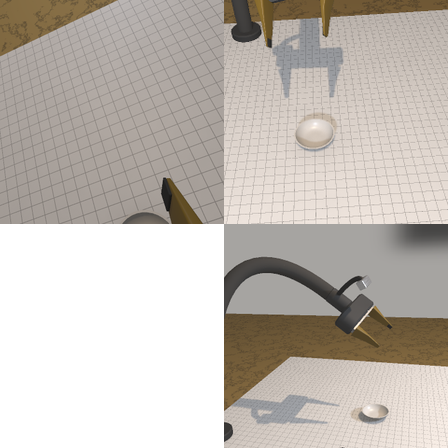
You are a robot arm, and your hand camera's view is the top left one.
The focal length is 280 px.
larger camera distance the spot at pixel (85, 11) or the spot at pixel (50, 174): The spot at pixel (85, 11)
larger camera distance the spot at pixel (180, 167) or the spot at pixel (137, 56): The spot at pixel (137, 56)
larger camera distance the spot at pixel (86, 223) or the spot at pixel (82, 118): The spot at pixel (82, 118)
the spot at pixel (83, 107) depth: 50.2 centimetres
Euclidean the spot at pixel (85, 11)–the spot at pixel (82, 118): 115.7 centimetres
